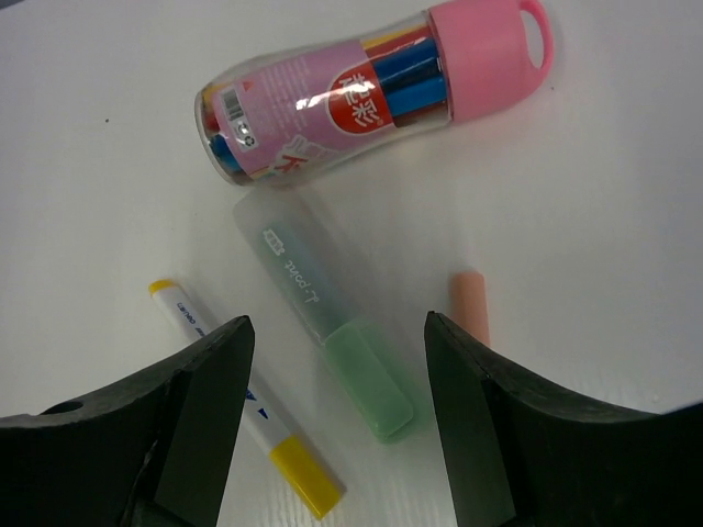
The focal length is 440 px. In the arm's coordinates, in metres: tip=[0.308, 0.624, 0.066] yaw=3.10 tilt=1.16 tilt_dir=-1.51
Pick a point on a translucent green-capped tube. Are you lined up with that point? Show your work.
Translucent green-capped tube: pixel (324, 329)
Going straight down, the gripper lands at: (350, 329)
Error right in the picture: about -0.009 m
Error up in the picture: about 0.001 m
Picture right, in the arm's axes = (cos(yaw), sin(yaw)) = (cos(3.10), sin(3.10)) = (-0.999, 0.042)
Picture up, in the arm's axes = (-sin(yaw), cos(yaw)) = (-0.042, -0.999)
Move = error right * picture right + error up * picture up = -0.009 * (-0.999, 0.042) + 0.001 * (-0.042, -0.999) = (0.009, -0.001) m
Target = tip + move = (0.308, 0.624) + (0.009, -0.001) = (0.317, 0.623) m
Length of the move = sqrt(0.009^2 + (-0.001)^2) = 0.009 m
Lined up (within 0.02 m)? 0.009 < 0.02, so yes
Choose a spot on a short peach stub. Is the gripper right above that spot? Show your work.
Short peach stub: pixel (470, 305)
Going straight down, the gripper lands at: (350, 329)
Error right in the picture: about 0.046 m
Error up in the picture: about 0.008 m
Picture right, in the arm's axes = (cos(yaw), sin(yaw)) = (cos(3.10), sin(3.10)) = (-0.999, 0.042)
Picture up, in the arm's axes = (-sin(yaw), cos(yaw)) = (-0.042, -0.999)
Move = error right * picture right + error up * picture up = 0.046 * (-0.999, 0.042) + 0.008 * (-0.042, -0.999) = (-0.046, -0.006) m
Target = tip + move = (0.308, 0.624) + (-0.046, -0.006) = (0.262, 0.618) m
Length of the move = sqrt((-0.046)^2 + (-0.006)^2) = 0.046 m
Lined up (within 0.02 m)? 0.046 >= 0.02, so no
